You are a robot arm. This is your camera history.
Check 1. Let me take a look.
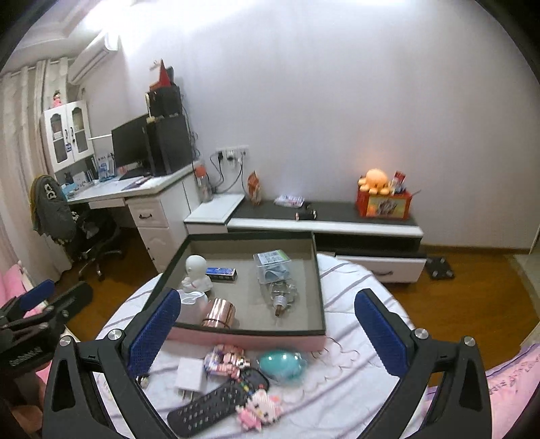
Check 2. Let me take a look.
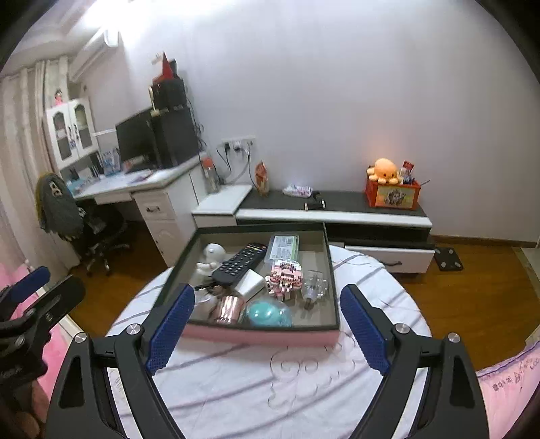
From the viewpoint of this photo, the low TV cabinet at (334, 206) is 118.0 cm away.
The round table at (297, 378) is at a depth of 22.5 cm.
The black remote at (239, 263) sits 37.8 cm from the camera.
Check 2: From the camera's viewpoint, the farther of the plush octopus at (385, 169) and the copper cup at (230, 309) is the plush octopus.
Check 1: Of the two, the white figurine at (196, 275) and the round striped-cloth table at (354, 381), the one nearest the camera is the round striped-cloth table.
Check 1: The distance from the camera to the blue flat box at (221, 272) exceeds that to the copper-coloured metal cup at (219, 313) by 10.9 cm.
